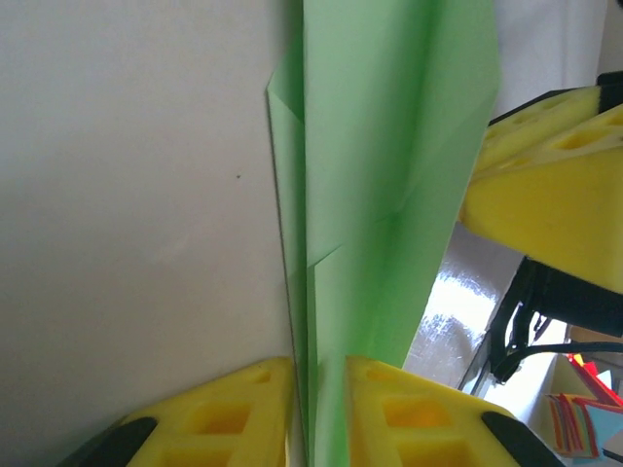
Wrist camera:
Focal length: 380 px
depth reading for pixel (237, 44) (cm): 7.0
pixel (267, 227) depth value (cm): 8.4
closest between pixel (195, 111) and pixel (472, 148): pixel (195, 111)
